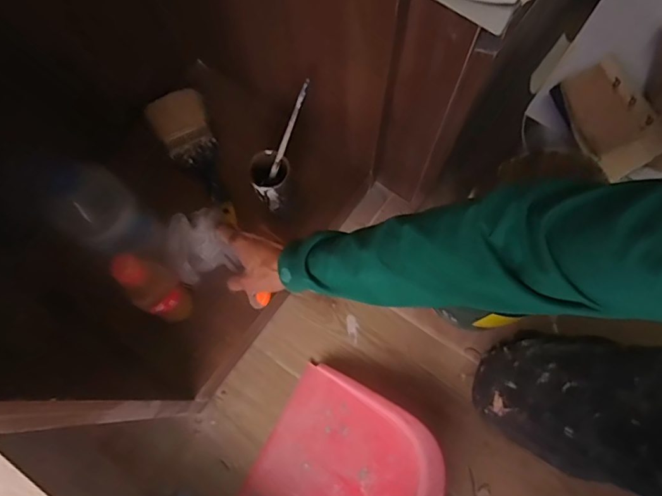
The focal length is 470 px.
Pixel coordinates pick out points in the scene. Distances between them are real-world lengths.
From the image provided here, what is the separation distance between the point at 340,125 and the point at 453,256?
1.089 ft

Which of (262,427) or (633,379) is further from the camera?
(262,427)

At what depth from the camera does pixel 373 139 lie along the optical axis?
63.9 centimetres

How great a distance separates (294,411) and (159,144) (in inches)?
16.76

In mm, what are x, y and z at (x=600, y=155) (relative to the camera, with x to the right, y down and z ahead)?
(312, -107, 550)

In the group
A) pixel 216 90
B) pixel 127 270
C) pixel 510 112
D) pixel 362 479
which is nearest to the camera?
pixel 127 270

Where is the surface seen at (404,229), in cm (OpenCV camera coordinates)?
(6.3, -1.6, 40.9)

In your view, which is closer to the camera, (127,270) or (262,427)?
(127,270)

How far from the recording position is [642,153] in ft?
1.761

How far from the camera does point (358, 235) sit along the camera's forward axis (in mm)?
475

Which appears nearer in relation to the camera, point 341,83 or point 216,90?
point 341,83

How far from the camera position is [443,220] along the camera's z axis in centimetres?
38.6

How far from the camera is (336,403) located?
66.3 centimetres

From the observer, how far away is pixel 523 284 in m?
0.341

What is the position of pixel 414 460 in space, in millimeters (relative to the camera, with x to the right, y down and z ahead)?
(116, 295, 642)

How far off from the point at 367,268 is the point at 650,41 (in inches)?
18.97

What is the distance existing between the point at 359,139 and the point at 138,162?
305 millimetres

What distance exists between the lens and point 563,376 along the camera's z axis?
0.525 metres

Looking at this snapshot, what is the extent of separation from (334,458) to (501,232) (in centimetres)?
44.5

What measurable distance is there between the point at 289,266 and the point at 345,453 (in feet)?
1.003

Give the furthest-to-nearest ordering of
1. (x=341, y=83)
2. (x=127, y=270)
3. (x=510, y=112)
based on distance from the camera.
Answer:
1. (x=510, y=112)
2. (x=341, y=83)
3. (x=127, y=270)

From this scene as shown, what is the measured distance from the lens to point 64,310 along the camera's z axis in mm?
534

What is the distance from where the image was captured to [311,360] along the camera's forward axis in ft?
2.271
